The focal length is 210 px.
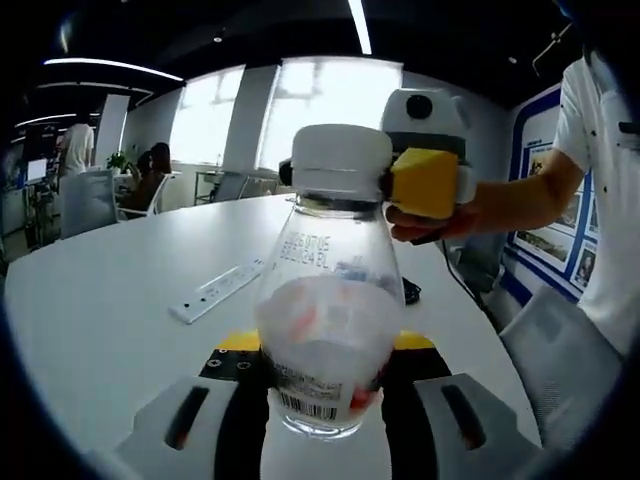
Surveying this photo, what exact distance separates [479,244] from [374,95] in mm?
2120

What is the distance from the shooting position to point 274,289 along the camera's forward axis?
0.237 feet

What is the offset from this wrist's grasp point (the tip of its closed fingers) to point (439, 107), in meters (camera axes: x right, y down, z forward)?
(0.093, -0.155, 0.001)

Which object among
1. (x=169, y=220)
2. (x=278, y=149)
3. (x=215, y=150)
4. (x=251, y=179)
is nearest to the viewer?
(x=169, y=220)

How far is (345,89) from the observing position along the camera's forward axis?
2.20 meters

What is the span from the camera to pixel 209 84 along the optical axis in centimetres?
263.1

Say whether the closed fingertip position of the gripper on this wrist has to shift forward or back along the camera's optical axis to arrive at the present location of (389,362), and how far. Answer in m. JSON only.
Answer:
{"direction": "back", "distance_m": 0.046}

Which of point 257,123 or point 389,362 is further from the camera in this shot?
point 257,123

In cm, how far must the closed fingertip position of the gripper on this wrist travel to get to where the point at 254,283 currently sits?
31.3

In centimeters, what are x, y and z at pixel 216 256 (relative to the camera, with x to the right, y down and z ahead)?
(-26.6, 4.4, 46.6)

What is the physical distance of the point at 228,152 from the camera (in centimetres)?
274.2

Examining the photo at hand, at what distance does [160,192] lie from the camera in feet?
4.35

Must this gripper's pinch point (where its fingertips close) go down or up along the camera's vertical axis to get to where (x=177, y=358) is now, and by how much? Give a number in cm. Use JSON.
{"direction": "down", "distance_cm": 9.9}

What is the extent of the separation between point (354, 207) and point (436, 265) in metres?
0.79

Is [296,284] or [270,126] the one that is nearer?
[296,284]

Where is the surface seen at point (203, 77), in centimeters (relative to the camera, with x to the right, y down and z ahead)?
(-233.9, -308.8, 262.4)

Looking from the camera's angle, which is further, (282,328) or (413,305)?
(413,305)

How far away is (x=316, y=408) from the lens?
71 mm

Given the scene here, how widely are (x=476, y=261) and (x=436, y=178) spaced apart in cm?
232.3

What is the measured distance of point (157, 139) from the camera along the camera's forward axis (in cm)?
311.9

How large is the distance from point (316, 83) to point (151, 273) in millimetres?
2911

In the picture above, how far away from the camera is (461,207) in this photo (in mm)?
163

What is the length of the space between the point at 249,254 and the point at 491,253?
2291 mm

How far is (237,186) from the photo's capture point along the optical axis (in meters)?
1.32

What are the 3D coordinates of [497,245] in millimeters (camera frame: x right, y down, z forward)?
(1821, 73, 1680)

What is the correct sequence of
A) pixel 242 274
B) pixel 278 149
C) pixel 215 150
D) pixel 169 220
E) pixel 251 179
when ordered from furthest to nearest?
pixel 215 150 → pixel 278 149 → pixel 251 179 → pixel 169 220 → pixel 242 274

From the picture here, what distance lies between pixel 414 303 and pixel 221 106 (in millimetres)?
3764
